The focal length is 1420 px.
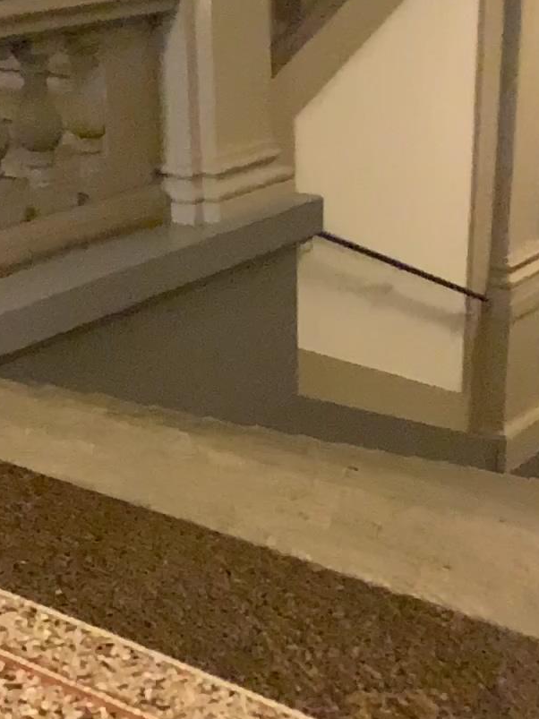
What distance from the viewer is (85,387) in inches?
177

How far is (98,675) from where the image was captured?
99.9 inches

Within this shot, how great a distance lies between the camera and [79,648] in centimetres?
263

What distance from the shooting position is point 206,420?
4.30 meters

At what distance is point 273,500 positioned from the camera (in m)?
3.22

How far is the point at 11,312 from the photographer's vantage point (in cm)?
467

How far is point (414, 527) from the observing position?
121 inches

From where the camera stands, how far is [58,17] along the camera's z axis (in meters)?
4.81
